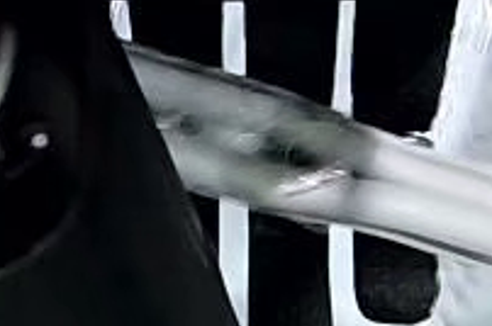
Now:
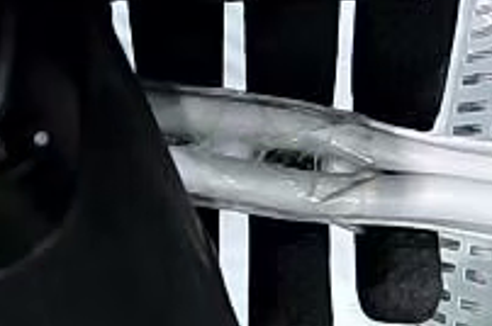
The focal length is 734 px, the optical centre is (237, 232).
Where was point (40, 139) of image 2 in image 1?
on the gripper
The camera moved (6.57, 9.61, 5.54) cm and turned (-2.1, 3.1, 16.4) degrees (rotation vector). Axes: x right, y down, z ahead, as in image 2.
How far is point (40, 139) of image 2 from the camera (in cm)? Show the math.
Same point in image 1: it moves with the camera, so can't triangulate
Depth ≈ 5.4 cm
